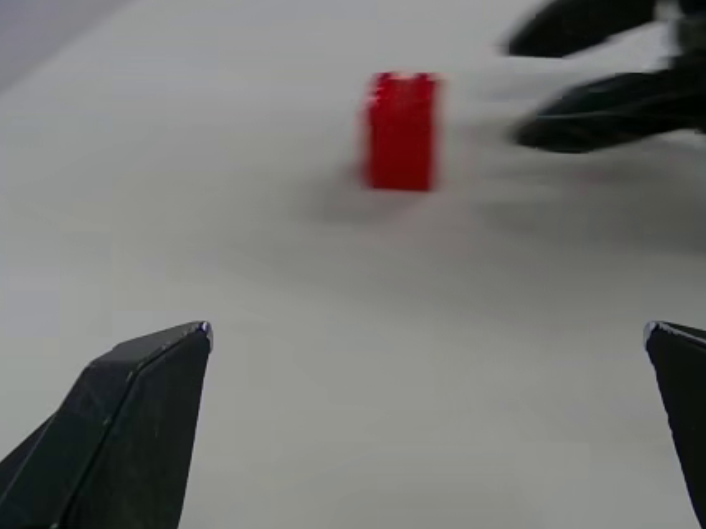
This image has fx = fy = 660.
Prompt: Tell me the distance from the viewpoint to the red cube. (Unit: cm)
Response: 25.9 centimetres

Prompt: Determine the physical width of the red cube. (Unit: cm)
Response: 2.8 centimetres

Prompt: What is the length of the red cube at its widest or tallest, whichever is longer, in cm?
Response: 4.7 centimetres

